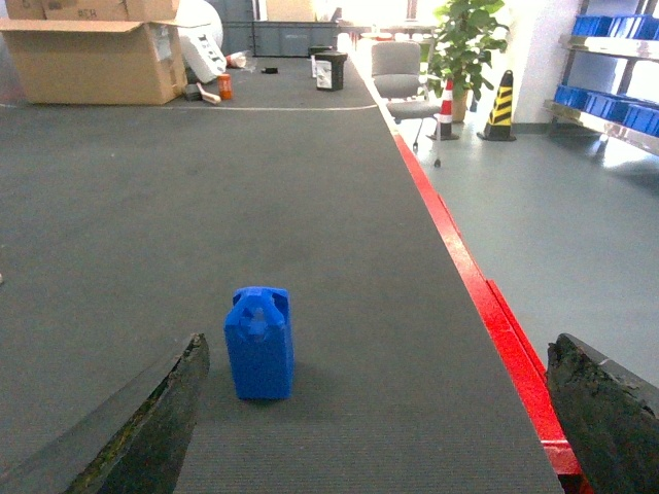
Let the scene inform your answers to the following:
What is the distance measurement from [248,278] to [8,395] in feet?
0.826

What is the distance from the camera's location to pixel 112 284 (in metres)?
0.498

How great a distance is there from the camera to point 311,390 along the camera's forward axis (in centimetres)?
35.4

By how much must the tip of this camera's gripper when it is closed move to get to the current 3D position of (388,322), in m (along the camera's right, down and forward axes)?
(0.046, 0.048, 0.335)

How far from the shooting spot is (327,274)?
52.0cm

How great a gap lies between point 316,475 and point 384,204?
19.83 inches

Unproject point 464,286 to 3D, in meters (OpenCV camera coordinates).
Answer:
(0.153, 0.038, 0.494)

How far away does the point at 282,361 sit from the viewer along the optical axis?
0.323 metres

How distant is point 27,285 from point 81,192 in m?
0.307

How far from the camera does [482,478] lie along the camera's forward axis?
0.288m

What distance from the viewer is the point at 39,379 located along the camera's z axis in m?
0.370

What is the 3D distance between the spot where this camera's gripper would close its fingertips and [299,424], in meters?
0.253

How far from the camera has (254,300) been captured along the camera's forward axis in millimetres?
310

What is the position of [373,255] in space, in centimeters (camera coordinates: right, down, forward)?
(4.9, 0.1, 56.1)

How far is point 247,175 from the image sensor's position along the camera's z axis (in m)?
0.838

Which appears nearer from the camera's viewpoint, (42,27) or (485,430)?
(485,430)

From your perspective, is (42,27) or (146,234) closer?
(146,234)

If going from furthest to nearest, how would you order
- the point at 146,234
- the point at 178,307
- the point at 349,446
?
1. the point at 146,234
2. the point at 178,307
3. the point at 349,446

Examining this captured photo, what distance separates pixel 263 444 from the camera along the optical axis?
0.310m

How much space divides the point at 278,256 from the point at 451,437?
0.325 metres

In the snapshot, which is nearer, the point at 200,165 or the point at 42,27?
the point at 200,165

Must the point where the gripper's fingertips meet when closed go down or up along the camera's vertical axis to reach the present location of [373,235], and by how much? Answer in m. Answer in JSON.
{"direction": "up", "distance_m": 0.053}

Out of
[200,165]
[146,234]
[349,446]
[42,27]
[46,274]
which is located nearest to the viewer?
[349,446]

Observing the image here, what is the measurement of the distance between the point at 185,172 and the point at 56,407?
23.17 inches

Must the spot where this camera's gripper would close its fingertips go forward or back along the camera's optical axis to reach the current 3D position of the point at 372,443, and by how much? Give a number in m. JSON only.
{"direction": "forward", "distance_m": 0.210}

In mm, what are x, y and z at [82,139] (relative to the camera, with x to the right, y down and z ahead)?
(-649, -296, 1043)

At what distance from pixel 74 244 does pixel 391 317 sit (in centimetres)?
46.2
